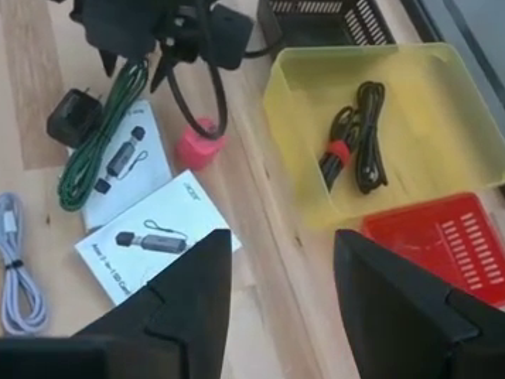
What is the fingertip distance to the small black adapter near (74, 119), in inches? 12.6 in
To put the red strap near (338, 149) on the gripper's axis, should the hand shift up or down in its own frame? down
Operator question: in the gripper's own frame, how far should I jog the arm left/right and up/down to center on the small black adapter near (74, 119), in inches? left 5.9 in / down 1.7 in
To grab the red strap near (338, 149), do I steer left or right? right
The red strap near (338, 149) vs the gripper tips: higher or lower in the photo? higher
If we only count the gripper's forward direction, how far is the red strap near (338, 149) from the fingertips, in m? 0.362 m
